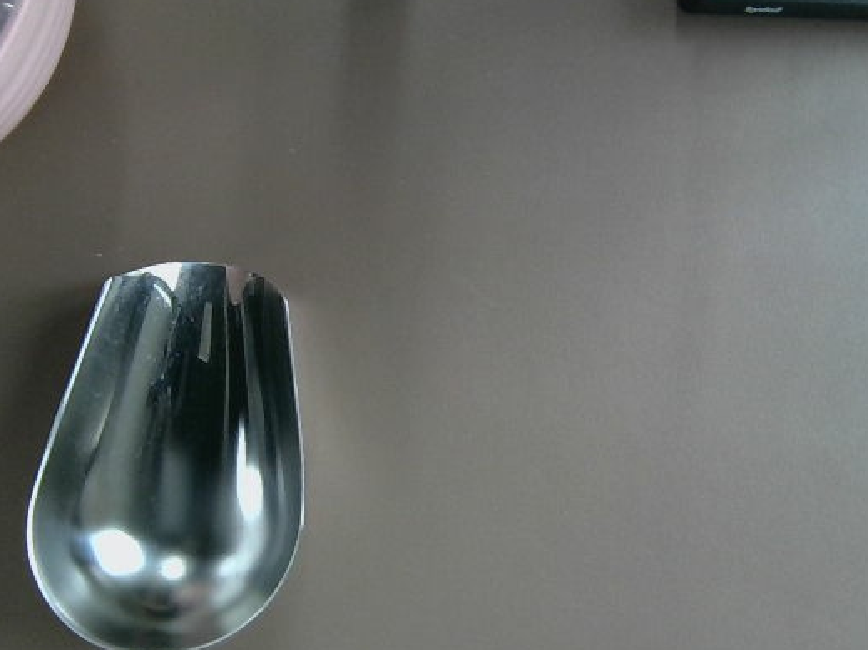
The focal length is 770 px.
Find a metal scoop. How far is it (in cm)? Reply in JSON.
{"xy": [164, 470], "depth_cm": 29.5}
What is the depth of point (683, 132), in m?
0.34
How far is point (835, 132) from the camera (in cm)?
34.0
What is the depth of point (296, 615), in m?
0.32
